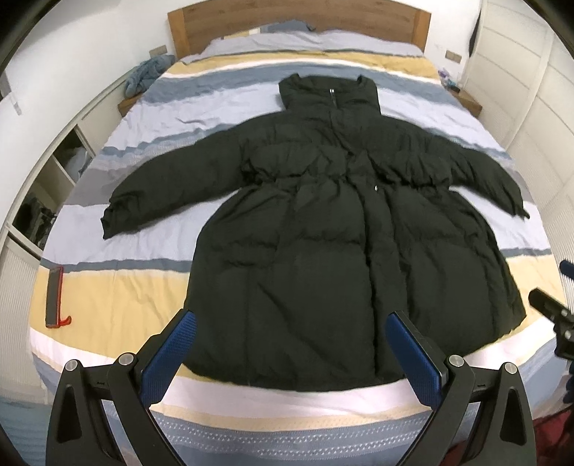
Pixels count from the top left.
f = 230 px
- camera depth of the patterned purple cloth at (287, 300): not in frame
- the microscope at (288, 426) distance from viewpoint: not in view
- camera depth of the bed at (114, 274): 353 millimeters
